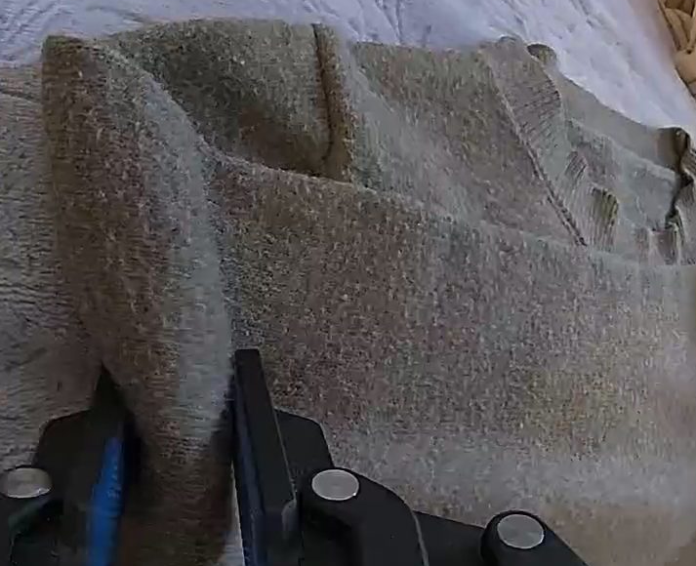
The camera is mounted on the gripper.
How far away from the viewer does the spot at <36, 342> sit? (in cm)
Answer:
9.5 cm.
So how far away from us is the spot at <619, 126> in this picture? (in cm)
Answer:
24.8 cm.
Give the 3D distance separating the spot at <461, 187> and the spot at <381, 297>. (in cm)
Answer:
4.8 cm.
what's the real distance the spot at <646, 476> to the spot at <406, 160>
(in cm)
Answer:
14.8 cm.
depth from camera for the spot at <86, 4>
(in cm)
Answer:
11.5 cm.
